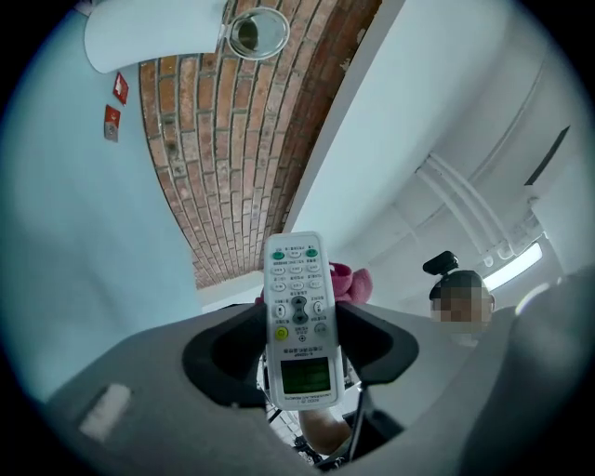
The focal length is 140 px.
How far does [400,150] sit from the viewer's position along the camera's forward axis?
0.781 metres

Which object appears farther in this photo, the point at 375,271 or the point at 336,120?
the point at 375,271

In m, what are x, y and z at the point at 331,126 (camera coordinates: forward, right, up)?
(0.491, 0.127, 0.445)

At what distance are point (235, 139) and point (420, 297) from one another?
2.966 metres

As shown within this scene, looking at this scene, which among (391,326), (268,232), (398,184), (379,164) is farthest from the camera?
(398,184)

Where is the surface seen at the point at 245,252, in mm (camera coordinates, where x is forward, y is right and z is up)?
(1189, -489, -167)

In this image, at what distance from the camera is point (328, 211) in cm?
102.9

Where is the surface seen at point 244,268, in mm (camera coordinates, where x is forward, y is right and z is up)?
(1463, -619, -384)

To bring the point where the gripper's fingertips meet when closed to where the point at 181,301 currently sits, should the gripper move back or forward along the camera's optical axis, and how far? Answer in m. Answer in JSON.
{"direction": "forward", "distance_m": 0.293}

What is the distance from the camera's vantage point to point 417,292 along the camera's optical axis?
5.953 ft

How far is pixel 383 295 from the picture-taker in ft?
7.544

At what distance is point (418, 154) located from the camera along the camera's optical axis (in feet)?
3.203

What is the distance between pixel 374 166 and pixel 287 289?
0.998 m

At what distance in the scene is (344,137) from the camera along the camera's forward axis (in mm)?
514

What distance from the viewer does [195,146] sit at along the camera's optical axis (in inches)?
15.03

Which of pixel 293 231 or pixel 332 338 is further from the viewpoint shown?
pixel 293 231

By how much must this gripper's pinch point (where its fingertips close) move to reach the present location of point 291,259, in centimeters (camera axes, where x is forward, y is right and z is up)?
(0.1, -1.5, 3.2)

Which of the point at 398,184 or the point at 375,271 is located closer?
the point at 398,184

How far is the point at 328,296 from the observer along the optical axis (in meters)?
0.102

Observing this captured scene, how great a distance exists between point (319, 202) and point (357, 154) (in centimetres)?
35.2

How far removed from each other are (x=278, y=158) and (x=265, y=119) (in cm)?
19.7

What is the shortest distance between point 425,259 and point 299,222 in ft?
6.708

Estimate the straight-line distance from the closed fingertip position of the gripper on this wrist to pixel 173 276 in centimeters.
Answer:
57.2

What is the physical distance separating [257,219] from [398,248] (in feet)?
7.223

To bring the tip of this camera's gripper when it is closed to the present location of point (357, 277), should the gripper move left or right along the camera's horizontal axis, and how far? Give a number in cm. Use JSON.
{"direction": "right", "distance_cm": 4.7}

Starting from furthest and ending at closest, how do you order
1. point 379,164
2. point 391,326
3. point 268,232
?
point 268,232 → point 379,164 → point 391,326

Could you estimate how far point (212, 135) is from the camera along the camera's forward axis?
0.385 metres
